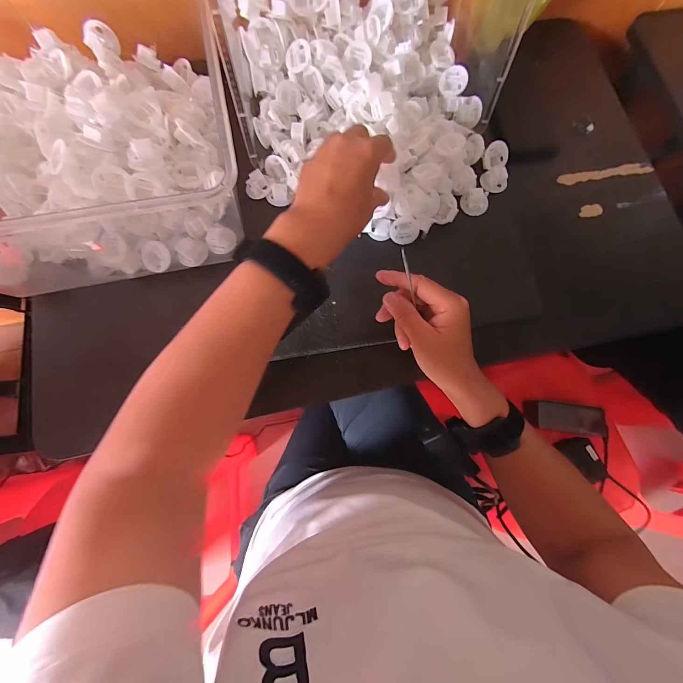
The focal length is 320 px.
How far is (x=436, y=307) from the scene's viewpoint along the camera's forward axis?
0.30 meters

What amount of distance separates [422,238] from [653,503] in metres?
1.39

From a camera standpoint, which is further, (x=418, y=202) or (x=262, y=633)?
(x=418, y=202)

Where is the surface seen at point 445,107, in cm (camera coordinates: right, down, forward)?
(13.0, -29.4, 39.8)

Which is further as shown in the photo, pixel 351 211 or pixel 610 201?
pixel 610 201

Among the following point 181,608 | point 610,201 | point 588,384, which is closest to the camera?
point 181,608

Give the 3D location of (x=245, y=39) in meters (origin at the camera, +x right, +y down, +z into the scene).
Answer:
(-0.106, -0.333, 0.350)

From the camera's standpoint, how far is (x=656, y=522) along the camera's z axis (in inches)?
32.73

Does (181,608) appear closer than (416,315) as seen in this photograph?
Yes

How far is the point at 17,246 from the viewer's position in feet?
1.12

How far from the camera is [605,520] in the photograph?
0.995 feet

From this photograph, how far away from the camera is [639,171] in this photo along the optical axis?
0.43 metres

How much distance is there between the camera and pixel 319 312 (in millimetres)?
357

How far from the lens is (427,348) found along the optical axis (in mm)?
302

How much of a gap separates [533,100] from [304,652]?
25.71 inches

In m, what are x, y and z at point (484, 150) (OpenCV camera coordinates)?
(0.175, -0.234, 0.390)

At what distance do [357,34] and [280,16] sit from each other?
8.8cm

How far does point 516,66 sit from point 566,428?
586 millimetres

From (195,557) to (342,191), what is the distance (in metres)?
0.27

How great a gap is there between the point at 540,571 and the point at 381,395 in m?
0.26

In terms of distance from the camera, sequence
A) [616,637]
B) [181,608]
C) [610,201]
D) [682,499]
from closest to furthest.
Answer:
[181,608]
[616,637]
[610,201]
[682,499]

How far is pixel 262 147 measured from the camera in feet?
1.26

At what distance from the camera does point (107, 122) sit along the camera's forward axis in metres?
0.32
